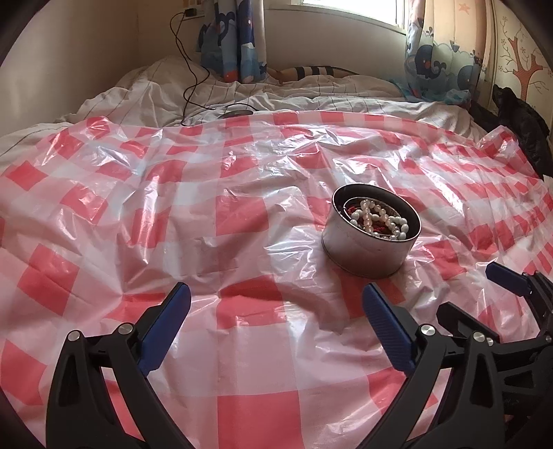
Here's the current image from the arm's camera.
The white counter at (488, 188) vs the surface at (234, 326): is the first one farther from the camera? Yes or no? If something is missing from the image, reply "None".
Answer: None
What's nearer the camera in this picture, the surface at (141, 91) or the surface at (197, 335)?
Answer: The surface at (197, 335)
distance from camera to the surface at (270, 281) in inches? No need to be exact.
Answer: 7 in
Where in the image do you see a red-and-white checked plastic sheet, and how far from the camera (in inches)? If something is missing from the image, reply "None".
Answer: (194, 221), 9 in
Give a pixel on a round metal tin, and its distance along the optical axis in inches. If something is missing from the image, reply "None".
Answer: (366, 247), 7 in
